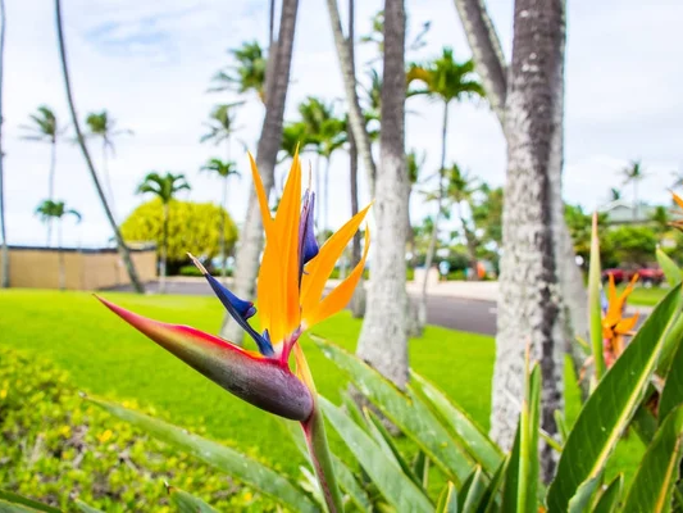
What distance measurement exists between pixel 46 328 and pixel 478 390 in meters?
6.70

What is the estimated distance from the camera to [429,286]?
101ft

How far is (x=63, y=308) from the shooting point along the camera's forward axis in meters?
12.1

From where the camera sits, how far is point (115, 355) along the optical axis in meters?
8.38

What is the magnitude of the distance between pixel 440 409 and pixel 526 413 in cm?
61

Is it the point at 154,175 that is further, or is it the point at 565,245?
the point at 154,175

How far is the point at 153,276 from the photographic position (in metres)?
36.6

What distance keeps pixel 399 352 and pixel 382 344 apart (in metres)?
0.15

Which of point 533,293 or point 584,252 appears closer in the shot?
point 533,293

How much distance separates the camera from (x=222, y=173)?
93.6 ft

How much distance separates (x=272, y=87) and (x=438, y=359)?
4.34 m

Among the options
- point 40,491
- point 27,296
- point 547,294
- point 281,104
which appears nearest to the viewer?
point 40,491

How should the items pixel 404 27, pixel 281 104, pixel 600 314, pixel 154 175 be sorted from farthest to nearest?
pixel 154 175
pixel 281 104
pixel 404 27
pixel 600 314

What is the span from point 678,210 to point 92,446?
2.94 m

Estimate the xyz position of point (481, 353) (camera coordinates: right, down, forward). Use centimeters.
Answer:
(216, 150, 1013)

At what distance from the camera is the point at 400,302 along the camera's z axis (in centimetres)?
557

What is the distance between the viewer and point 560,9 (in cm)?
352

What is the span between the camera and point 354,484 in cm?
137

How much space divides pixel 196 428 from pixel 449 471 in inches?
104

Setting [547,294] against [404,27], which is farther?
[404,27]

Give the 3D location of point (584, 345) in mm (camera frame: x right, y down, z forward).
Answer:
(759, 278, 2046)

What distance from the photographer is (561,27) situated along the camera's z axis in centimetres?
354

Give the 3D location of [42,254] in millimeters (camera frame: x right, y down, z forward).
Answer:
(-13438, -86, 29050)
